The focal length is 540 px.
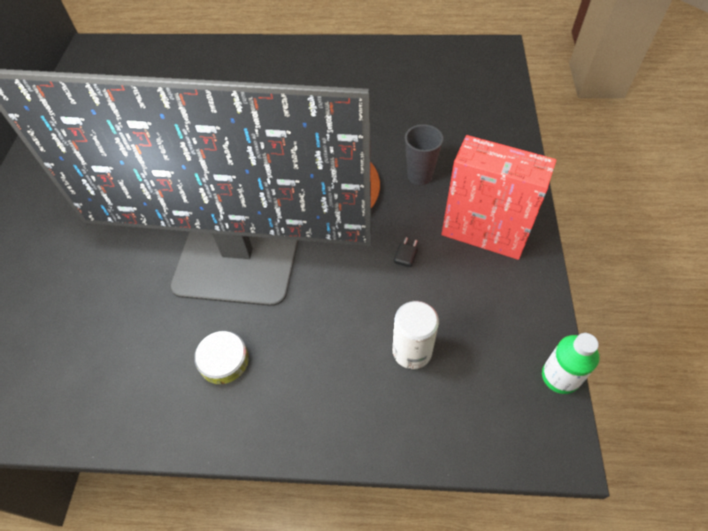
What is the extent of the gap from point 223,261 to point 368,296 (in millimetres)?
286

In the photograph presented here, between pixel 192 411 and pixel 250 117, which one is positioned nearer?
pixel 250 117

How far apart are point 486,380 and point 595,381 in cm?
93.3

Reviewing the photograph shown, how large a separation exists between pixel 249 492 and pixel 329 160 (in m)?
1.113

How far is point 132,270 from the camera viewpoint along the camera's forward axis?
102.9cm

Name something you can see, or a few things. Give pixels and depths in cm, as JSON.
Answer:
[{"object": "monitor", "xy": [204, 167], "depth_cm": 79.9}, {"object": "can", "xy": [221, 357], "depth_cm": 88.5}, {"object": "bottle", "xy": [571, 363], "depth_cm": 79.4}, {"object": "cup", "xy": [419, 158], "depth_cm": 104.6}]

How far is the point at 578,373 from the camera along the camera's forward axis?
79.8cm

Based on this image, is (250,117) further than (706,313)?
No

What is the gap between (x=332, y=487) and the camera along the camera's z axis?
1500mm

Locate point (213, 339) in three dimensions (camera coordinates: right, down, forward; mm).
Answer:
(-237, 125, 904)

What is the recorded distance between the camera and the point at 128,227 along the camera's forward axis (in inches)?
42.75

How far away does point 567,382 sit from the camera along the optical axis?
0.831 meters

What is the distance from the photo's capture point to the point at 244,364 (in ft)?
2.937

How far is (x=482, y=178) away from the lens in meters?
0.883

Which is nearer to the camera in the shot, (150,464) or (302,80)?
(150,464)

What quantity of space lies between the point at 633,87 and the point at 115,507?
2555 millimetres

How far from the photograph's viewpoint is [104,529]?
1460mm

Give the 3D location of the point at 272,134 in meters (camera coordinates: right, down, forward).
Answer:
(-0.111, -0.178, 0.725)
